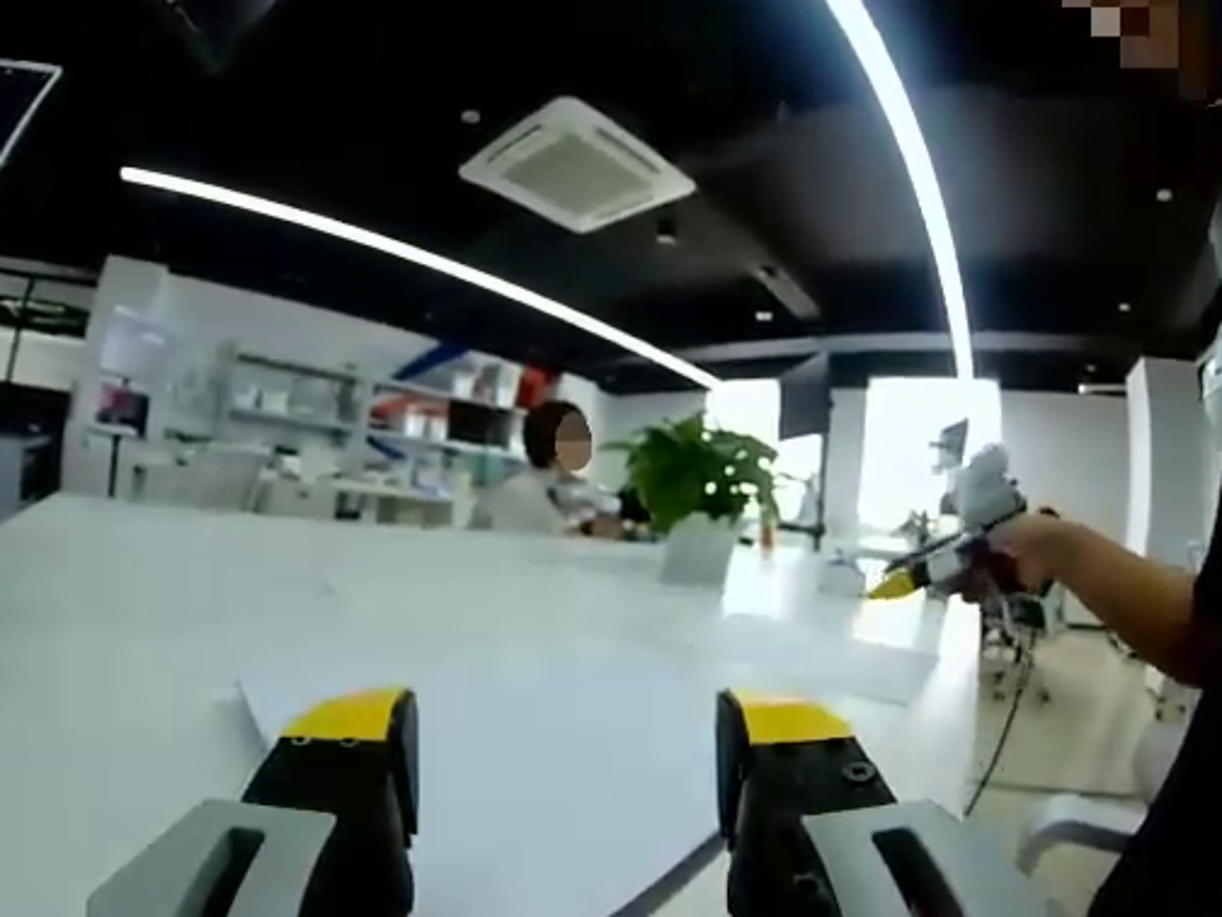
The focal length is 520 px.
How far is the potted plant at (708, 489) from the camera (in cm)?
99.9
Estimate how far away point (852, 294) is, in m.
3.721
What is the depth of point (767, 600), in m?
0.791
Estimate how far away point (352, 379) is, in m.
5.183
